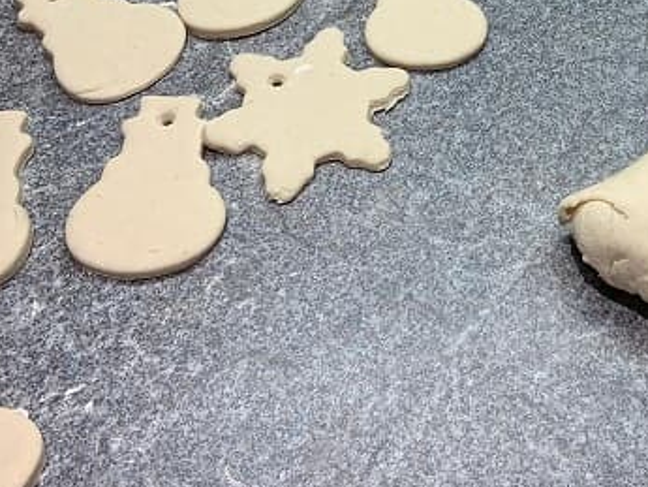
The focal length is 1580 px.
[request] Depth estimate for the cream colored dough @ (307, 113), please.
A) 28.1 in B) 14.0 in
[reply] A
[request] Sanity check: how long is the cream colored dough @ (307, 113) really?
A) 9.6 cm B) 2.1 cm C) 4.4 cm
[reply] A
